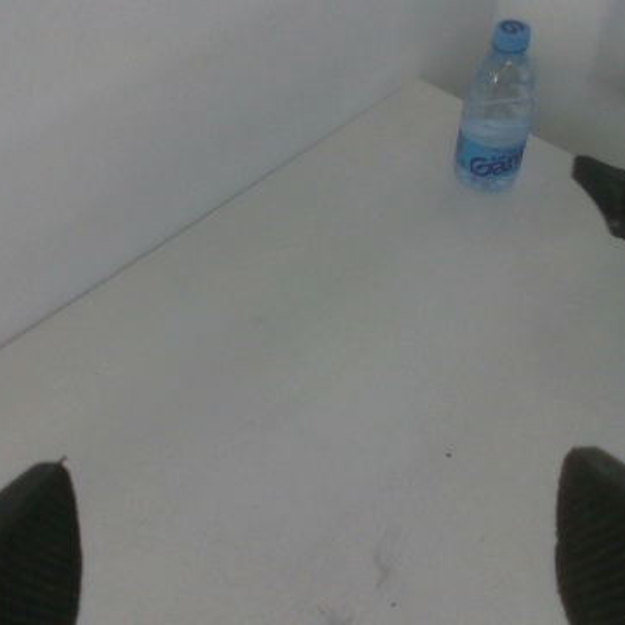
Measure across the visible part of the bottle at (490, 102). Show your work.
True span ≈ 5.9 cm
Opposite edges: (466, 98), (531, 111)
Span in the image = √((531 − 466)² + (111 − 98)²) = 66 px
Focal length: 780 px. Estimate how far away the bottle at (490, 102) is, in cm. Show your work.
Depth = focal length × true span ÷ span in the image = 780 × 5.9 ÷ 66 = 69.7 cm
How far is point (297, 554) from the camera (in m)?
0.560
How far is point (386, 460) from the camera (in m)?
0.604
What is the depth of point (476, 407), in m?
0.631
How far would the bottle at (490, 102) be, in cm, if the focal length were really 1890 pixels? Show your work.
Depth = focal length × true span ÷ span in the image = 1890 × 5.9 ÷ 66 = 169.0 cm
